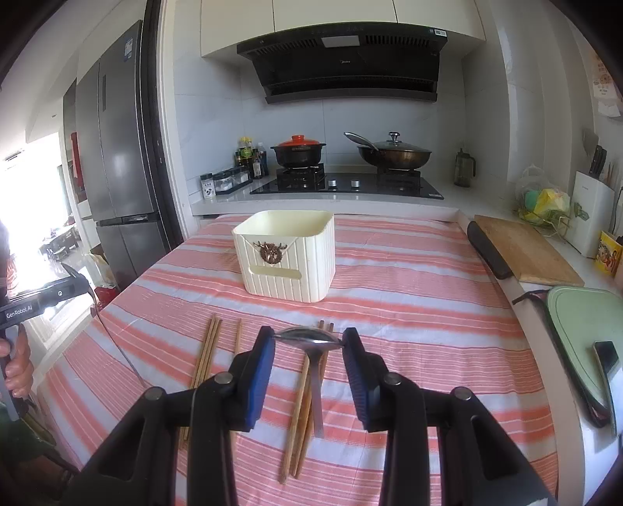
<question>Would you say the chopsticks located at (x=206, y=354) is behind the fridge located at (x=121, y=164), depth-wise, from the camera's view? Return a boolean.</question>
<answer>False</answer>
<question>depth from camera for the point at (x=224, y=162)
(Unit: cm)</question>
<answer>Approx. 109.6 cm</answer>
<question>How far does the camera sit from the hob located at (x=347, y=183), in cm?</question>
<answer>Approx. 92.5 cm</answer>
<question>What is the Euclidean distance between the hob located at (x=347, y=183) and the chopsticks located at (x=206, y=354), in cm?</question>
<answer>Approx. 83.2 cm</answer>
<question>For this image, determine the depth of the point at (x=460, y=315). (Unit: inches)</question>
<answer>Approx. 13.3 in</answer>
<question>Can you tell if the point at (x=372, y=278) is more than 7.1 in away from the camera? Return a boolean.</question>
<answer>True</answer>
